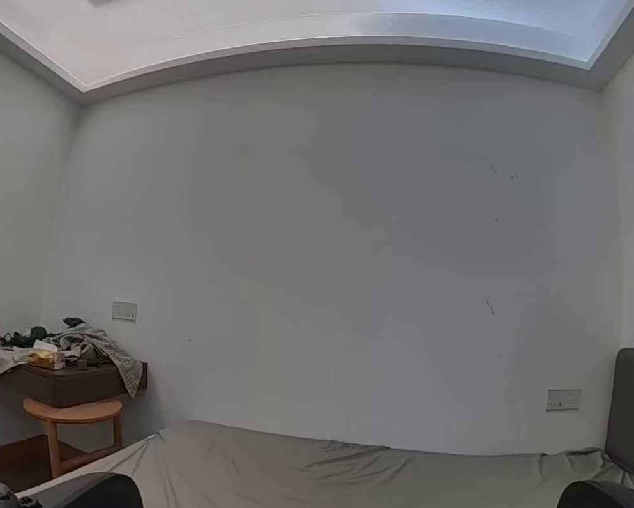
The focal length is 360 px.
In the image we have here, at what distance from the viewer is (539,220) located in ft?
4.69

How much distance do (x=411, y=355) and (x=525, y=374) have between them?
0.51 metres

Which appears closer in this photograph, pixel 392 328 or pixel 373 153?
pixel 392 328

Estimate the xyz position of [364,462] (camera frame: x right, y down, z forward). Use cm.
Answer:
(17.2, 79.0, 122.2)

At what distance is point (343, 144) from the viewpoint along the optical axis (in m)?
1.70

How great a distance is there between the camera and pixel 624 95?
1.25 m

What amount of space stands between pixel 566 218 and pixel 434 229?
635 mm

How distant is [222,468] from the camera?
42.74 inches

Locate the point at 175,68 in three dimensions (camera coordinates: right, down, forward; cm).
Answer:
(-83.5, -109.2, 188.0)

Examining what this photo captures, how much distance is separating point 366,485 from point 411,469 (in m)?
0.23

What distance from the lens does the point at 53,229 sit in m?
2.04

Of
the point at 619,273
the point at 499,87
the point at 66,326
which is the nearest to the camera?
the point at 619,273

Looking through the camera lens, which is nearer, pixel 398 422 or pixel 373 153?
pixel 398 422

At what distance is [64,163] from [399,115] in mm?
2177

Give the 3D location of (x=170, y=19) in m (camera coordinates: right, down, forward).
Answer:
(-0.957, -1.516, 1.937)

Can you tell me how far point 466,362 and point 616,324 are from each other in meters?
0.76

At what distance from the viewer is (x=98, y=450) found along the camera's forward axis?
1266mm

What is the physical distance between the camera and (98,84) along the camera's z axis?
6.618 ft

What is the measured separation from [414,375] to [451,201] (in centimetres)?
77.8

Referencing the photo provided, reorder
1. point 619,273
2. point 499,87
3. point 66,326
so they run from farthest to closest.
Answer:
1. point 66,326
2. point 499,87
3. point 619,273

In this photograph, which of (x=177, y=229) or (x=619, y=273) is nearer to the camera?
(x=619, y=273)

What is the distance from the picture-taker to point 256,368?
5.165 ft

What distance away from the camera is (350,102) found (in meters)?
1.74
